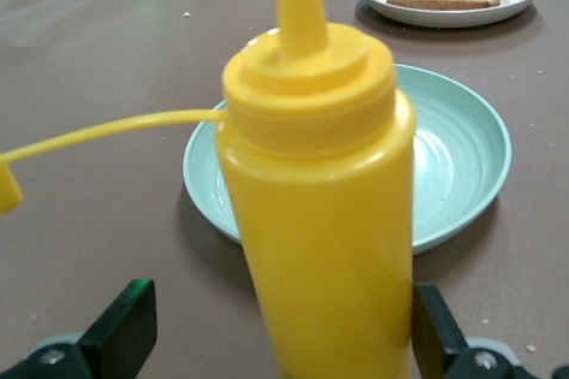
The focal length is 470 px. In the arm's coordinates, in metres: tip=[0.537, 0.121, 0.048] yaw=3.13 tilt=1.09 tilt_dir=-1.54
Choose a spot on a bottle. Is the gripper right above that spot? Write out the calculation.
Bottle: at (315, 232)
Spot straight below the gripper: (306, 376)
Offset right in the image ≈ 0.016 m
Offset up in the image ≈ -0.034 m, after correcting for the viewing angle (in raw pixels, the point is above the landing spot)
Image right, in the arm's axes = (cos(yaw), sin(yaw)) = (cos(3.13), sin(3.13)) = (-1.000, 0.012)
Image up, in the arm's axes = (-sin(yaw), cos(yaw)) = (-0.012, -1.000)
Move = offset right * image right + offset up * image up = 0.016 * (-1.000, 0.012) + (-0.034) * (-0.012, -1.000) = (-0.016, 0.034) m
New position = tip + move = (0.537, 0.121) + (-0.016, 0.034) = (0.521, 0.155) m
Length of the move = sqrt((-0.016)^2 + 0.034^2) = 0.038 m
Lined up (within 0.02 m)? 0.038 >= 0.02, so no
